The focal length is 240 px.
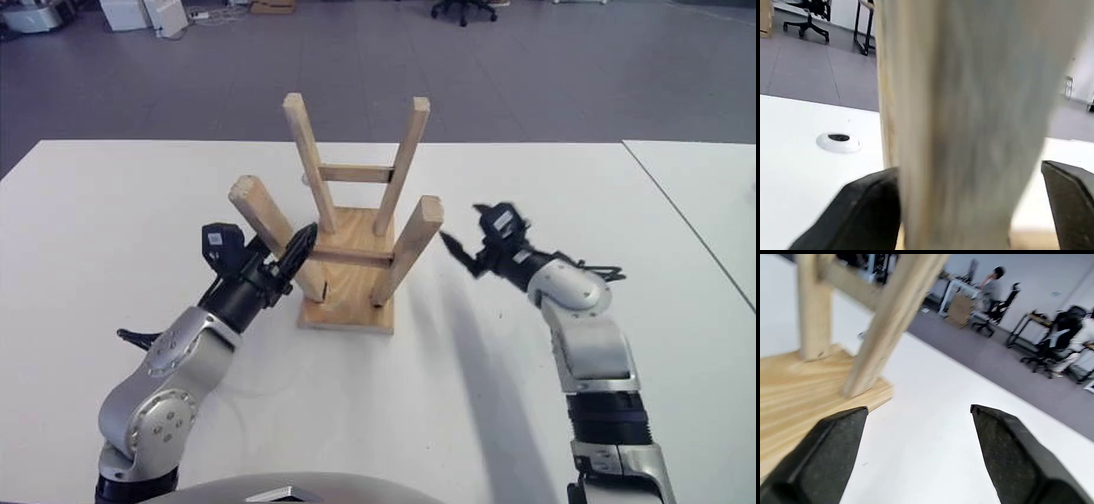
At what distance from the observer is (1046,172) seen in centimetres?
7.9

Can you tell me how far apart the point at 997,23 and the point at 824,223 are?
0.060 m

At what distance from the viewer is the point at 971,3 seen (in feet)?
0.157

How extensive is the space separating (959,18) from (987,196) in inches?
1.74

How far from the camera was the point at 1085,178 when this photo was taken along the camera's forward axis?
6.2 centimetres

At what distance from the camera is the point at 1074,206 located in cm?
6.0

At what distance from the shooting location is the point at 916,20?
5.2 centimetres

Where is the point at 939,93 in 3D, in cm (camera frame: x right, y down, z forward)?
(0.3, -0.7, 5.5)

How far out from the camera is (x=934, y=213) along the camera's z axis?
6.4cm

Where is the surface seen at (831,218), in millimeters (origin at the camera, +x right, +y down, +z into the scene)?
(-24, 23, 60)

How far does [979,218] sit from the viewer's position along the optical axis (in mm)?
66

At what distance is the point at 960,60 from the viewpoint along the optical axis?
0.170ft

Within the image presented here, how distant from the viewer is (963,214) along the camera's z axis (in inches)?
2.53

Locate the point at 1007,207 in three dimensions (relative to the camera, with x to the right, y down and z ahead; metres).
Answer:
(0.025, 0.025, 0.067)
